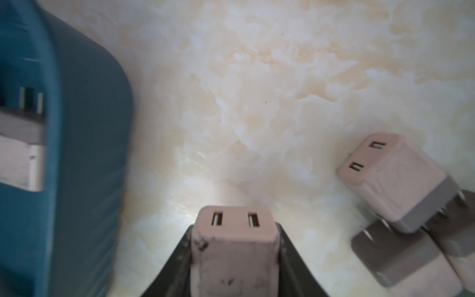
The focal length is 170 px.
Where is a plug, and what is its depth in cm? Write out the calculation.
Location: (235, 233)
Edges: (191, 251), (278, 252)
Size in pixels = √((278 - 191)² + (252 - 251)²) = 87 px
Real size ≈ 3.4 cm
Distance = focal length · real size / size in pixels = 170 · 3.4 / 87 = 6.6 cm
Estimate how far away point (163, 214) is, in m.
0.134
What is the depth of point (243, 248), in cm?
6.5
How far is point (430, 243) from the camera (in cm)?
9.6
